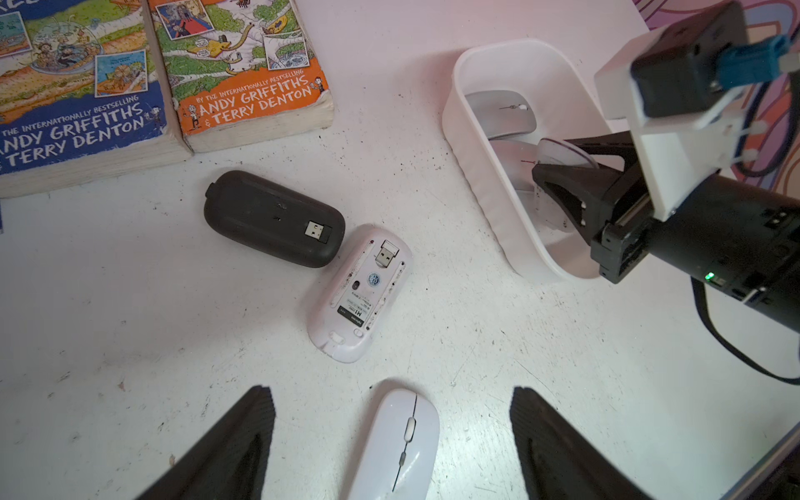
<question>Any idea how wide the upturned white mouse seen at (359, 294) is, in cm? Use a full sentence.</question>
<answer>Width-wise, the upturned white mouse seen at (359, 294) comes in at 5.4 centimeters.</answer>
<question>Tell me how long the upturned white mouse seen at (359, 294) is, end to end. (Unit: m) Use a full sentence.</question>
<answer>The estimate for the length of the upturned white mouse seen at (359, 294) is 0.110 meters.</answer>
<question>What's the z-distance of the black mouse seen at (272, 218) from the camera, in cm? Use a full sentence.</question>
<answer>The camera sees the black mouse seen at (272, 218) at a depth of 23.2 centimeters.</answer>
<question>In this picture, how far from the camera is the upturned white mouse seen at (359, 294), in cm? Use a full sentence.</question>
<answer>From the lens, the upturned white mouse seen at (359, 294) is about 23.3 centimeters away.</answer>
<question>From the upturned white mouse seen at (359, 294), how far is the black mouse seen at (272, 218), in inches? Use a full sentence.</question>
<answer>The upturned white mouse seen at (359, 294) and the black mouse seen at (272, 218) are 3.7 inches apart.</answer>
